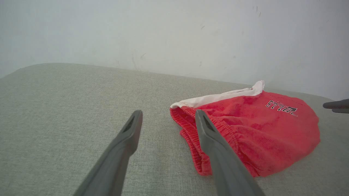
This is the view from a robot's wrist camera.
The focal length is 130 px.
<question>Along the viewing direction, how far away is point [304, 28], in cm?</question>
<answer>47.5 centimetres</answer>
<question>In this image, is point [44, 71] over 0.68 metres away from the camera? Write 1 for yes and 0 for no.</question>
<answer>0</answer>
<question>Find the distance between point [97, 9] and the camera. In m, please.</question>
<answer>0.425 metres</answer>
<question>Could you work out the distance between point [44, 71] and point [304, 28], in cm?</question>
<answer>86.1 centimetres</answer>
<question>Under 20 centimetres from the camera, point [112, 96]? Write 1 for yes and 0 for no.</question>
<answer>0</answer>
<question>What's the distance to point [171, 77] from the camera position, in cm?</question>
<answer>38.6 centimetres</answer>
